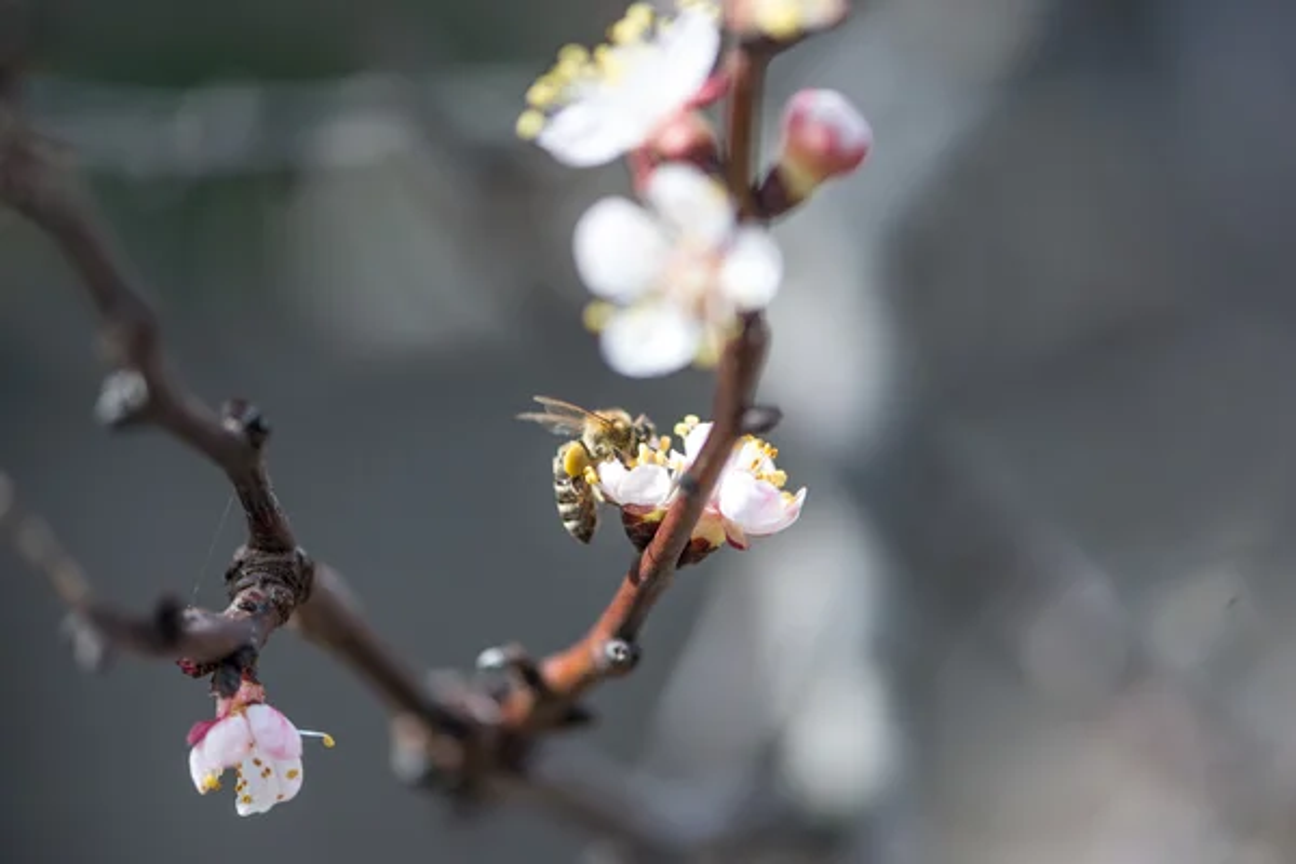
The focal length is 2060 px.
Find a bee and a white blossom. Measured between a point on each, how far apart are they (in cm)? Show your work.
Bee: at (586, 454), depth ~ 24.1 cm
White blossom: at (672, 271), depth ~ 19.1 cm
Offset across the image ~ 2.0 cm
Depth offset = 24.1 - 19.1 = 5.0 cm
Distance = sqrt(offset across the image**2 + depth offset**2) = sqrt(2.0**2 + 5.0**2) = 5.4 cm
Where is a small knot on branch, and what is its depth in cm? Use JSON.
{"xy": [268, 582], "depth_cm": 21.5}
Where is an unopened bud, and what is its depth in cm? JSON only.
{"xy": [815, 147], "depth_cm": 19.2}
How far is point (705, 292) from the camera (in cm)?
18.8
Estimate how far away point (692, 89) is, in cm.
19.9
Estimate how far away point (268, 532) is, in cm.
21.5
